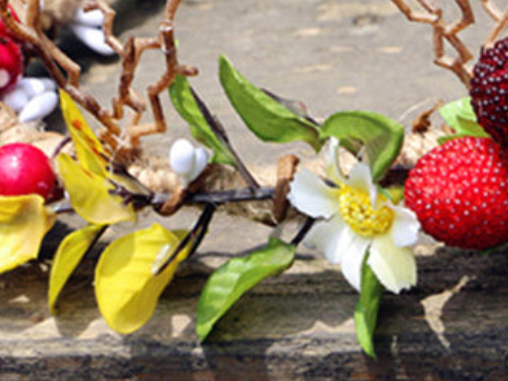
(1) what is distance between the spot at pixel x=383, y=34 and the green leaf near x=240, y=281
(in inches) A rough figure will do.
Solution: 4 inches.
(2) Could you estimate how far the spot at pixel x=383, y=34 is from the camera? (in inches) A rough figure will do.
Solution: 16 inches.
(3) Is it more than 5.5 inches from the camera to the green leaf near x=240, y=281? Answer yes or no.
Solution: Yes.
